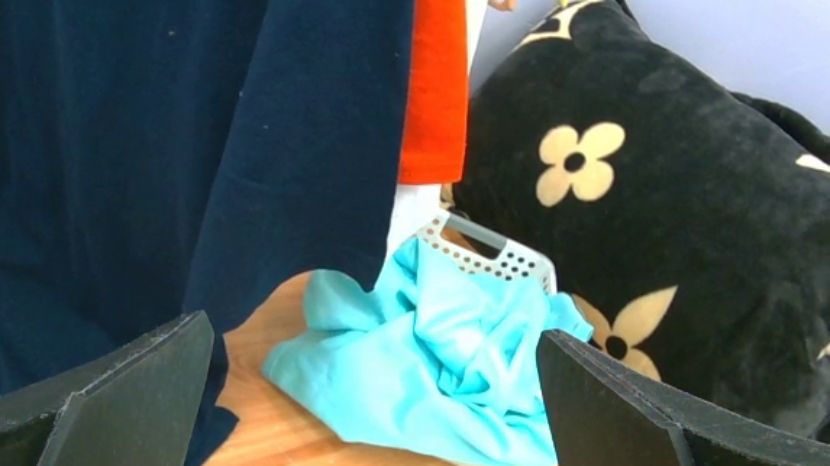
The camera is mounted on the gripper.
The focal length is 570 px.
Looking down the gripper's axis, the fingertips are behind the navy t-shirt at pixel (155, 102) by 7.5 inches.
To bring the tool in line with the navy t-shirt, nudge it left.
